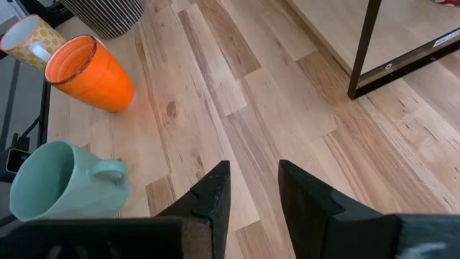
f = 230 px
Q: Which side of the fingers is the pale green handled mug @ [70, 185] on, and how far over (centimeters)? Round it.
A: 18 centimeters to the left
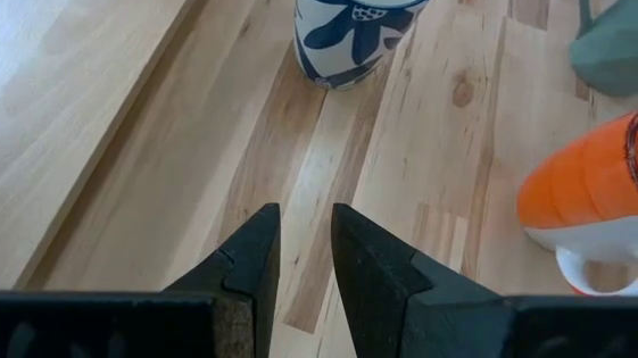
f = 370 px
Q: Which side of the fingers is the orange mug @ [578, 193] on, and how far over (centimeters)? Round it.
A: 17 centimeters to the right
